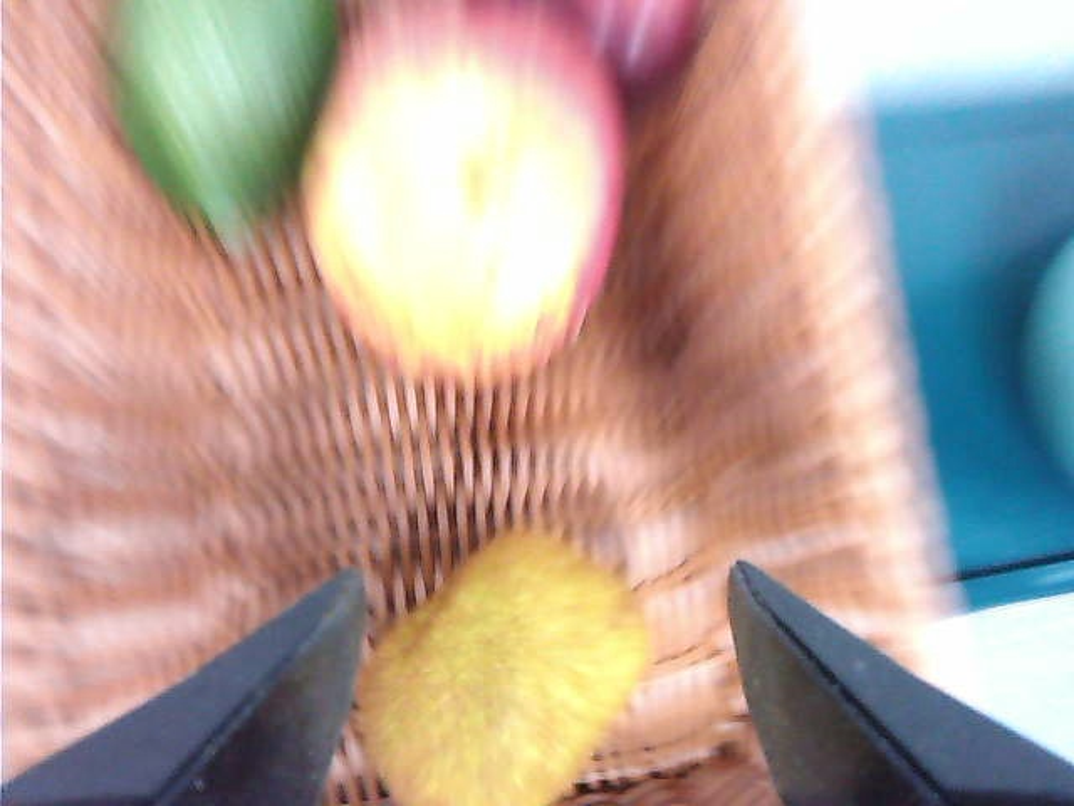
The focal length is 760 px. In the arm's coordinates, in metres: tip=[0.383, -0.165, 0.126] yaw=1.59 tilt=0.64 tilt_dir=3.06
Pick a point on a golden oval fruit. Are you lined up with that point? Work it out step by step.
Golden oval fruit: pixel (505, 674)
Spot straight below the gripper: (539, 596)
Error right in the picture ≈ -0.007 m
Error up in the picture ≈ -0.016 m
Picture right, in the arm's axes = (cos(yaw), sin(yaw)) = (cos(1.59), sin(1.59)) = (-0.019, 1.000)
Picture up, in the arm's axes = (-sin(yaw), cos(yaw)) = (-1.000, -0.019)
Move = error right × picture right + error up × picture up = -0.007 × (-0.019, 1.000) + (-0.016) × (-1.000, -0.019) = (0.016, -0.007) m
New position = tip + move = (0.383, -0.165) + (0.016, -0.007) = (0.399, -0.172) m
Length of the move = √(0.016² + (-0.007)²) = 0.017 m
Lined up (within 0.02 m)? 0.017 < 0.02, so yes
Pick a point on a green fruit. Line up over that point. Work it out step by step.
Green fruit: pixel (220, 93)
Spot straight below the gripper: (539, 596)
Error right in the picture ≈ -0.075 m
Error up in the picture ≈ 0.113 m
Picture right, in the arm's axes = (cos(yaw), sin(yaw)) = (cos(1.59), sin(1.59)) = (-0.019, 1.000)
Picture up, in the arm's axes = (-sin(yaw), cos(yaw)) = (-1.000, -0.019)
Move = error right × picture right + error up × picture up = -0.075 × (-0.019, 1.000) + 0.113 × (-1.000, -0.019) = (-0.112, -0.077) m
New position = tip + move = (0.383, -0.165) + (-0.112, -0.077) = (0.271, -0.242) m
Length of the move = √((-0.112)² + (-0.077)²) = 0.136 m
Lined up before moving (within 0.02 m)? 0.136 ≥ 0.02, so no
